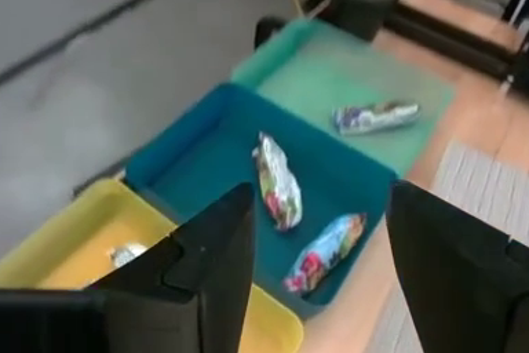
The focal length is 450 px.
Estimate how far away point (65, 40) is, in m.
2.019
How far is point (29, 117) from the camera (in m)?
1.698
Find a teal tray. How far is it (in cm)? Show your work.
Position in the image: (325, 77)
Edges: (269, 42), (432, 134)
Size in pixels = sqrt((432 - 269)^2 + (134 - 42)^2) = 187 px
Actual size: about 26.4 cm
Depth = focal length * actual size / size in pixels = 450 * 26.4 / 187 = 63.5 cm
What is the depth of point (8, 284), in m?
0.413
